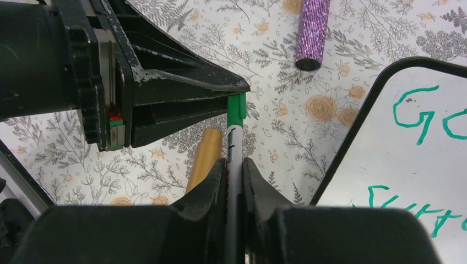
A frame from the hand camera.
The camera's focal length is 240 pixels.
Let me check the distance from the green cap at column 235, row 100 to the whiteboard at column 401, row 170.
138 mm
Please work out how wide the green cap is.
13 mm
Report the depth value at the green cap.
167 mm
